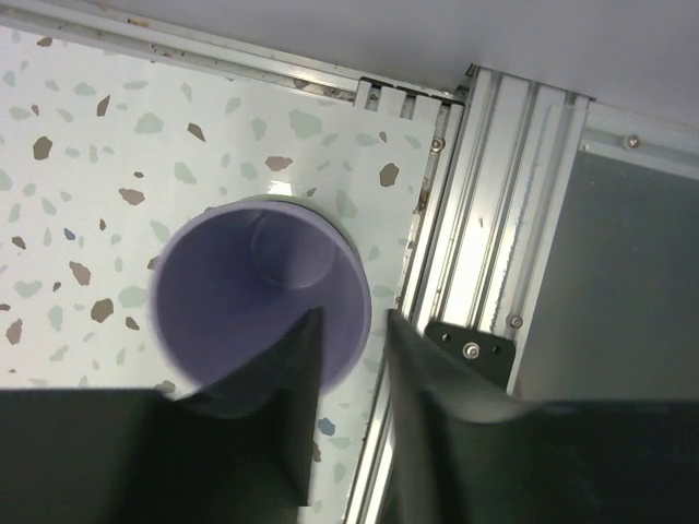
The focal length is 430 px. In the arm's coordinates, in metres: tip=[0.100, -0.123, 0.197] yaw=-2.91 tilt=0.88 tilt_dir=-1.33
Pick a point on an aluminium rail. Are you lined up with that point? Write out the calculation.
Aluminium rail: pixel (492, 241)
Where the gripper would land if lowered straight down: (362, 292)
Offset right in the image ≈ 0.102 m
Offset up in the image ≈ 0.040 m
Image right, in the arm's axes = (cos(yaw), sin(yaw)) = (cos(-2.91), sin(-2.91)) = (-0.973, -0.230)
Image up, in the arm's axes = (-sin(yaw), cos(yaw)) = (0.230, -0.973)
Move = offset right × image right + offset up × image up = 0.102 × (-0.973, -0.230) + 0.040 × (0.230, -0.973) = (-0.090, -0.062) m
New position = tip + move = (0.100, -0.123) + (-0.090, -0.062) = (0.010, -0.185) m
Length of the move = √((-0.090)² + (-0.062)²) = 0.109 m
Lined up (within 0.02 m)? 0.109 ≥ 0.02, so no
